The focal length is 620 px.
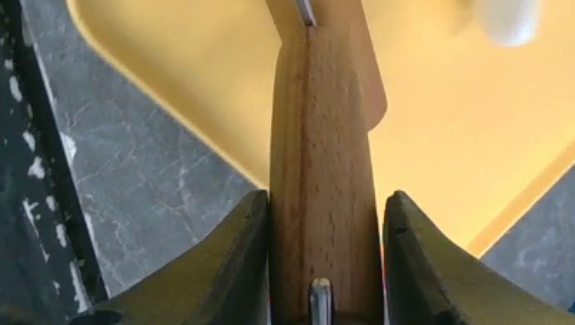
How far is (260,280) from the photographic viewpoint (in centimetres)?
10.0

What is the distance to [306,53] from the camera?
0.539ft

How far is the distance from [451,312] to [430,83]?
24.3 cm

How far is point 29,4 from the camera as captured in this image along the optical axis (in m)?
0.205

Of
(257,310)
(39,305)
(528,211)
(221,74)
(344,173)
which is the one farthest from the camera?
(528,211)

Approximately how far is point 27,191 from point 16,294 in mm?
49

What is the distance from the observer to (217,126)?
0.856 ft

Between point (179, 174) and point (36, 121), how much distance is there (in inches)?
2.49

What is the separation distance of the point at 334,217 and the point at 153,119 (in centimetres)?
13.8

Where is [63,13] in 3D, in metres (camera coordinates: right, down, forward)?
(-0.075, -0.051, 0.211)

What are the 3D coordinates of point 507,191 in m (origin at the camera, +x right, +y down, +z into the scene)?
(0.143, 0.019, 0.390)

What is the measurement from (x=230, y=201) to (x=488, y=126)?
0.157 metres

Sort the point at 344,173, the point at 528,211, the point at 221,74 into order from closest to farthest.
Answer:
the point at 344,173, the point at 221,74, the point at 528,211

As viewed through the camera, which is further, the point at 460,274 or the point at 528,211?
the point at 528,211

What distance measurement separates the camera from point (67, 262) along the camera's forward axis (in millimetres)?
266

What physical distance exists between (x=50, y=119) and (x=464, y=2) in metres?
0.191

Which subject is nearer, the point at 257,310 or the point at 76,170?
the point at 257,310

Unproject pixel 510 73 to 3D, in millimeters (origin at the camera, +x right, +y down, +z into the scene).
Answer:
(123, -49, 329)

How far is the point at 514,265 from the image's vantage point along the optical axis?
45.0cm

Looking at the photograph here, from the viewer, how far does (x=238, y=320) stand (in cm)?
8.0

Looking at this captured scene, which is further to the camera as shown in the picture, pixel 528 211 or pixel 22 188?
pixel 528 211

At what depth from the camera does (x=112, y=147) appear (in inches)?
9.72

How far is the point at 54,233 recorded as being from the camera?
255mm
